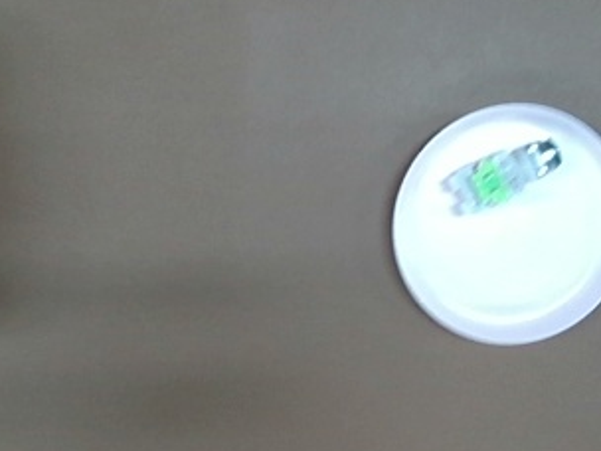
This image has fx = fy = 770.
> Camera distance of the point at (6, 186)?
0.611 metres
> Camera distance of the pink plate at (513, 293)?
0.604 metres
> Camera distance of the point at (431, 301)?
0.597 metres
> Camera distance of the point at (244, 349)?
0.617 metres
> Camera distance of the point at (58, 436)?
0.627 metres
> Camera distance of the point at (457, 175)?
0.584 metres
